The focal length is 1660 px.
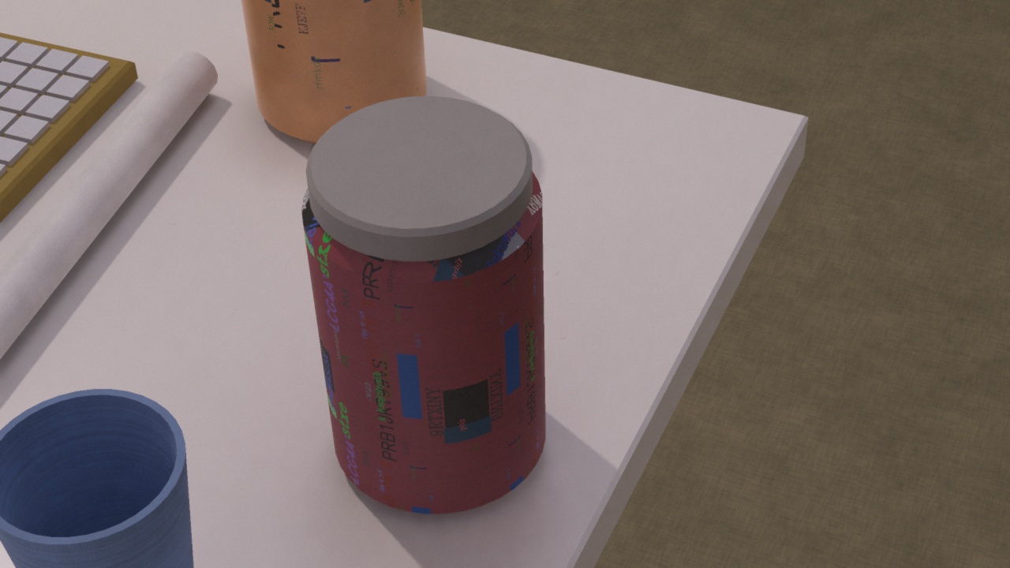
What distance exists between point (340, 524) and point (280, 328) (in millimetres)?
120

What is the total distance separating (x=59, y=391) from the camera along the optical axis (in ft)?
2.366

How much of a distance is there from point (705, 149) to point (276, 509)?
11.88 inches

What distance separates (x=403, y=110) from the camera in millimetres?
615

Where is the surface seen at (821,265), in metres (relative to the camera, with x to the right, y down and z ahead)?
(0.338, -0.020, 1.764)

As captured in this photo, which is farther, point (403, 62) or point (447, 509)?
point (403, 62)

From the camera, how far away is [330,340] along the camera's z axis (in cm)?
61.9

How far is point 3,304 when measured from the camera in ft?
2.391

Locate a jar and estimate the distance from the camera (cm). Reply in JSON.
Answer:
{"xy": [429, 300], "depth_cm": 58.0}

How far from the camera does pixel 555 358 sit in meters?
0.728

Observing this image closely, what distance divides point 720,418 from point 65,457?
107.6cm

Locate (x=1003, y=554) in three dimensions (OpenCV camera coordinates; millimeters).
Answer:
(443, 240, 1472)

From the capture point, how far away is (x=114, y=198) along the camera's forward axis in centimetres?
79.4

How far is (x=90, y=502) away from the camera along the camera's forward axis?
23.99 inches

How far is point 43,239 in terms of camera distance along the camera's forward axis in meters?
0.758

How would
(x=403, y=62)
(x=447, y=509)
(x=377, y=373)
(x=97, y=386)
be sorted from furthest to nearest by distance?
(x=403, y=62)
(x=97, y=386)
(x=447, y=509)
(x=377, y=373)

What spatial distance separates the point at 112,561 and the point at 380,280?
0.427ft

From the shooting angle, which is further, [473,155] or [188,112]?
[188,112]
